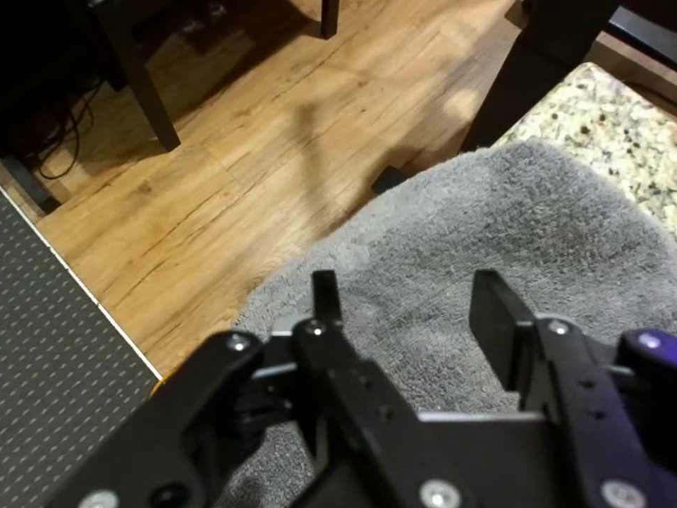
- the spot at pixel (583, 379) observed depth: 101 mm
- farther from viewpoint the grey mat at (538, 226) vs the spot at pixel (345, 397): the grey mat at (538, 226)
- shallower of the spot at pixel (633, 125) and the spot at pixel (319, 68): the spot at pixel (633, 125)
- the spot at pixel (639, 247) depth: 302 mm
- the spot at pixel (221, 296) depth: 1221 mm
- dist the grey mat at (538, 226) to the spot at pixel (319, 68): 1269 mm
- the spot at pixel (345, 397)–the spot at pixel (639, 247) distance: 271 mm
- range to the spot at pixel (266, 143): 1361 mm
